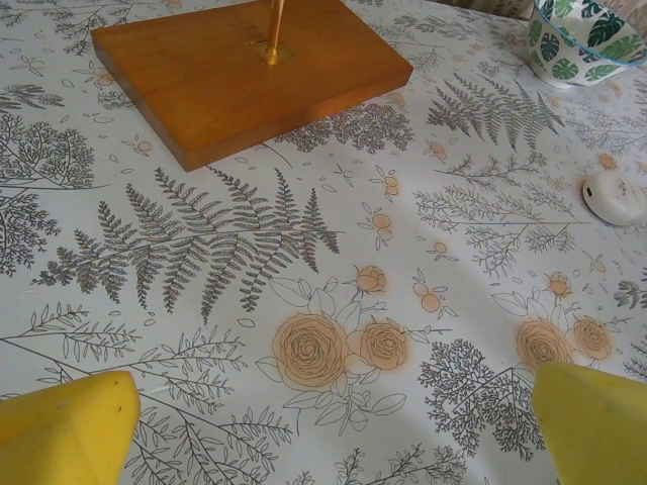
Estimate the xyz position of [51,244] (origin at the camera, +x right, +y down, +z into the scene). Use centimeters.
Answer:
(-14.1, 0.0, 19.9)

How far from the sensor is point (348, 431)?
7.47 inches

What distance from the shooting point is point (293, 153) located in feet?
0.892

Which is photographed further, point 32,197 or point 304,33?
point 304,33

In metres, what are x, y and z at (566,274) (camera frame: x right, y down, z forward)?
(0.171, 0.022, 0.279)

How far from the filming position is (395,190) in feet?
0.913

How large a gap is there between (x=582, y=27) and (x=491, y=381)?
16.52 inches

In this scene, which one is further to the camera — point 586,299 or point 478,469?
point 586,299

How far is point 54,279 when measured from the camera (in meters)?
0.191

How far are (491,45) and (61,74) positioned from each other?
15.96 inches

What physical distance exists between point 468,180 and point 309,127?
0.420ft

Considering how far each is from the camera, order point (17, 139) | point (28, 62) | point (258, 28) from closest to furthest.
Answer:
point (17, 139)
point (28, 62)
point (258, 28)

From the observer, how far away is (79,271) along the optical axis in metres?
0.196

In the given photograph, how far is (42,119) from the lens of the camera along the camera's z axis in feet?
0.771

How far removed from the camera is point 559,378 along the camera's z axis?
9.0 cm

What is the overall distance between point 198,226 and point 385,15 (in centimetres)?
31.4

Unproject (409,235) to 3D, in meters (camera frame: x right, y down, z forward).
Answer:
(0.055, -0.005, 0.261)

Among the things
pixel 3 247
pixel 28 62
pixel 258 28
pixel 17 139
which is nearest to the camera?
pixel 3 247

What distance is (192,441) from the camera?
17.1cm

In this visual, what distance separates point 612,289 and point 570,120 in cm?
19.0

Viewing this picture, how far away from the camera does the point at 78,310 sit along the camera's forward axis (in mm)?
187

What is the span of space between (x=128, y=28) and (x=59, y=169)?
0.116 m

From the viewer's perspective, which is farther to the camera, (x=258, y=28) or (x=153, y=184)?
(x=258, y=28)
